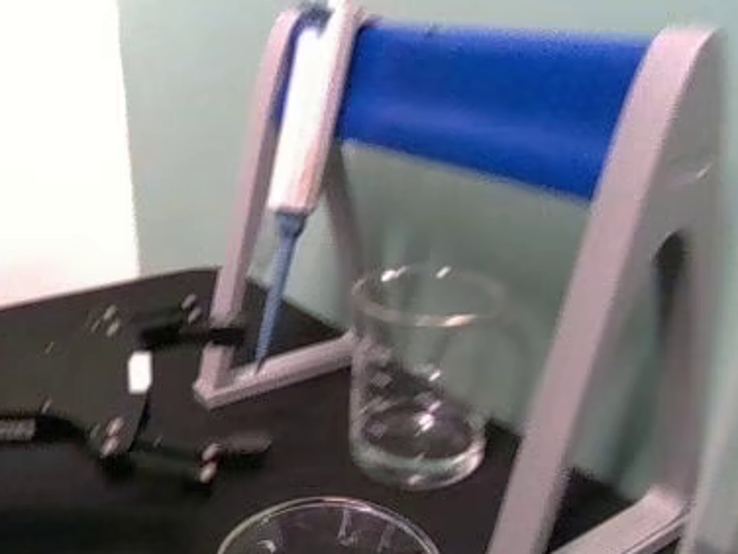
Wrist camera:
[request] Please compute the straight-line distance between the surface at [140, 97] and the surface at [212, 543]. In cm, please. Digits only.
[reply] 70.8
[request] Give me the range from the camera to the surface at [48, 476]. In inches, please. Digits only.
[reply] 18.4
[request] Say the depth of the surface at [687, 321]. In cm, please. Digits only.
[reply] 38.6
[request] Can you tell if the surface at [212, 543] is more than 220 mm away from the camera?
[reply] yes
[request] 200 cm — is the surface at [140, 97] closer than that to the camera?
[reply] yes
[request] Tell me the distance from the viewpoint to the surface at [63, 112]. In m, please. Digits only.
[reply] 0.986
